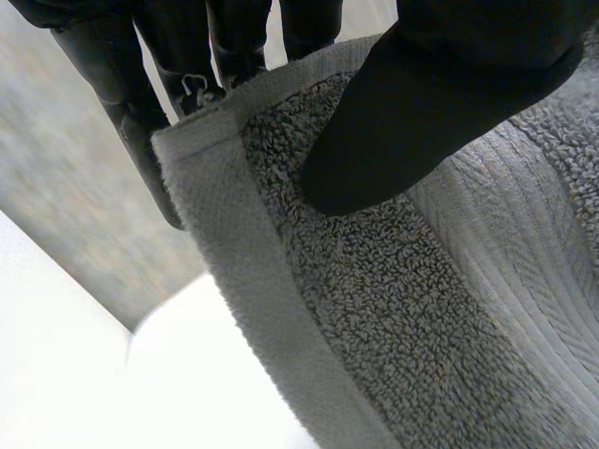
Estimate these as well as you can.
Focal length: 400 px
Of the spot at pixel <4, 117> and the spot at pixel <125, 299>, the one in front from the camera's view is the spot at pixel <4, 117>.
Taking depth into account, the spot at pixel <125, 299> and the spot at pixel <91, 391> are 8.0 inches apart.
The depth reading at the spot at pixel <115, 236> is 25.7 inches.
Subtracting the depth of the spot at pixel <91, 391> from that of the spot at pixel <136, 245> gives 6.3 inches.
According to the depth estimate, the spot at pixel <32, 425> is 15.9 inches from the camera.
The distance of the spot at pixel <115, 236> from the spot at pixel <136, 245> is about 1.4 inches.
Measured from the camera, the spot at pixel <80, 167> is 23.8 inches away.
